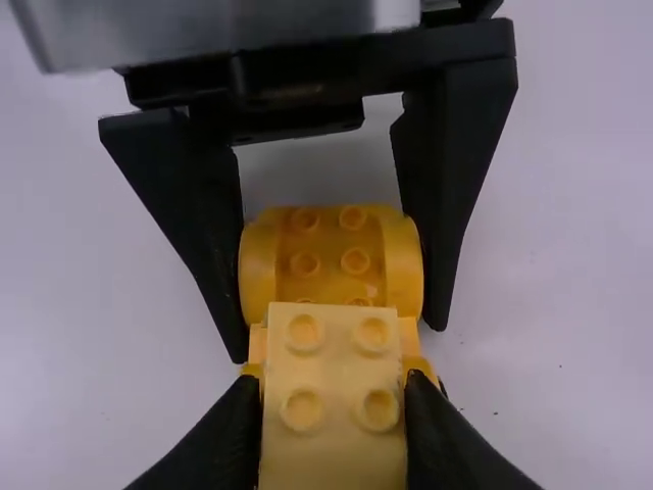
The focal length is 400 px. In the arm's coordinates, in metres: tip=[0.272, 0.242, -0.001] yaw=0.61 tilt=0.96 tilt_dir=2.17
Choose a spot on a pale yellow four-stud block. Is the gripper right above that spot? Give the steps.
Pale yellow four-stud block: at (339, 352)
Going straight down, the gripper lands at: (330, 396)
Offset right in the image ≈ 0.001 m
Offset up in the image ≈ 0.009 m
Image right, in the arm's axes = (cos(yaw), sin(yaw)) = (cos(0.61), sin(0.61)) = (0.820, 0.573)
Image up, in the arm's axes = (-sin(yaw), cos(yaw)) = (-0.573, 0.820)
Move = offset right × image right + offset up × image up = 0.001 × (0.820, 0.573) + 0.009 × (-0.573, 0.820) = (-0.004, 0.008) m
New position = tip + move = (0.272, 0.242) + (-0.004, 0.008) = (0.268, 0.250) m
Distance to move = √((-0.004)² + 0.008²) = 0.009 m
Lined up (within 0.02 m)? 0.009 < 0.02, so yes
